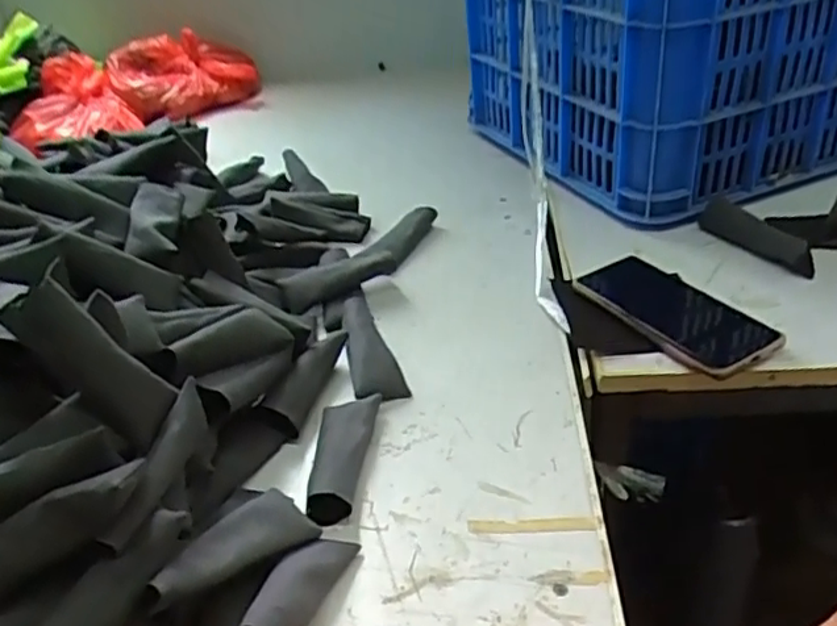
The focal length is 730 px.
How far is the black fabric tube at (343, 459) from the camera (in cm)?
49.1
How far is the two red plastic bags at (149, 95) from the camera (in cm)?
107.4
